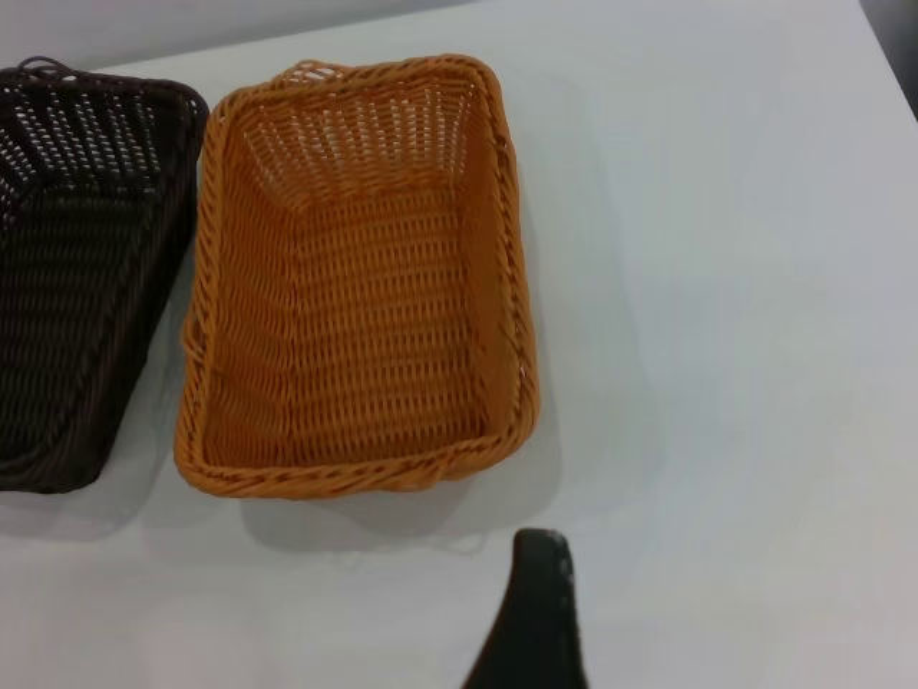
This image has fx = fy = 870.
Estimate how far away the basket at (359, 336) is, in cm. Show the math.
Physical span ~ 19.9 cm
Edges: (194, 284), (523, 271)
Span in the image = sqrt((523 - 194)**2 + (284 - 271)**2) = 329 px
Distance from the camera = focal length * physical span / span in the image = 870 * 19.9 / 329 = 52.6 cm
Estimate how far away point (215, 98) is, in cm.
72.9
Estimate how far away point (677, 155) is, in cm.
62.1
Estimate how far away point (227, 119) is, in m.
0.584
